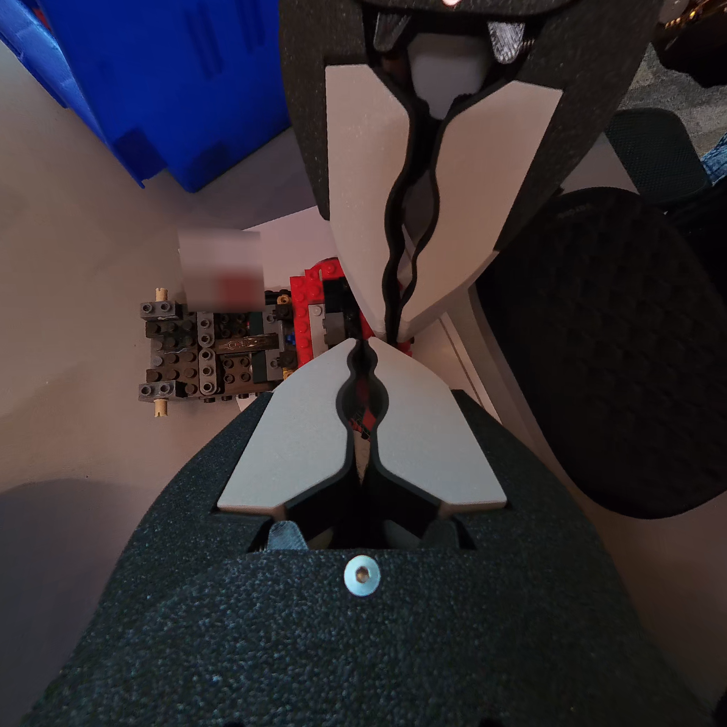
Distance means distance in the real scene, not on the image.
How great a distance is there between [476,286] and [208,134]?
16.6cm

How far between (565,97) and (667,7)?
0.165 meters

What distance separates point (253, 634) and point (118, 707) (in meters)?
0.016

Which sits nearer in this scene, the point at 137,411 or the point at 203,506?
the point at 203,506

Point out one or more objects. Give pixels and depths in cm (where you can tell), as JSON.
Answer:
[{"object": "black mesh chair seat", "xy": [609, 354]}, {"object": "blue bin", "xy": [158, 78], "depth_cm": 12.1}, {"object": "white sheet", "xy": [283, 236], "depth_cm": 18.0}]

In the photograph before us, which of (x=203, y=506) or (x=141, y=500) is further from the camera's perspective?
(x=141, y=500)

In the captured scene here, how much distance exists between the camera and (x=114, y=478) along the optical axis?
15.1 cm

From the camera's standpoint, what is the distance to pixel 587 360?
161 mm

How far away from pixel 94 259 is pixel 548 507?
23.4 cm

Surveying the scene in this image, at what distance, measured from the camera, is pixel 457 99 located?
91 mm

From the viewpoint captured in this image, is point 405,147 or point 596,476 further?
point 596,476

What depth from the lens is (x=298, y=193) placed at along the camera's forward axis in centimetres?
18.7

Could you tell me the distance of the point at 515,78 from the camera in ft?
0.248

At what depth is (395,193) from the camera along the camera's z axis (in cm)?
9.8

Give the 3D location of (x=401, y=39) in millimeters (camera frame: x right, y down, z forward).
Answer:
(10, -86, 81)

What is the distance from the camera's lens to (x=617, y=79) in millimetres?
71

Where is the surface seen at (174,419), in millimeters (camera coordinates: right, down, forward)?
(-98, 29, 158)

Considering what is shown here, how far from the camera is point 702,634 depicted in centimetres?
15.8
